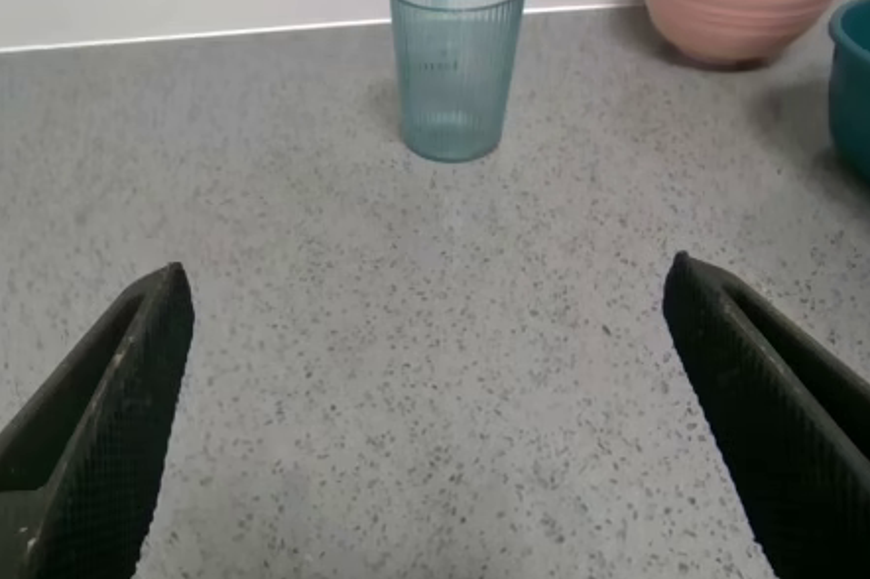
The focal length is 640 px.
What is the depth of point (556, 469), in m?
0.279
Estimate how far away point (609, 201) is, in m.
0.405
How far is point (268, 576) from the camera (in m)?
0.253
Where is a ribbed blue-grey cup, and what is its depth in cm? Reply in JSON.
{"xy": [449, 83], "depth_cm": 39.7}
